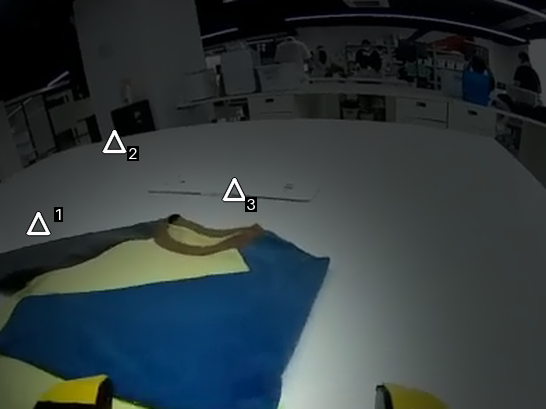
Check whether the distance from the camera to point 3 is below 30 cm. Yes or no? no
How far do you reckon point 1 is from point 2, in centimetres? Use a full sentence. The distance separating point 1 and point 2 is roughly 85.8 cm.
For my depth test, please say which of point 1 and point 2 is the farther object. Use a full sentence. Between point 1 and point 2, the one lying at greater depth is point 2.
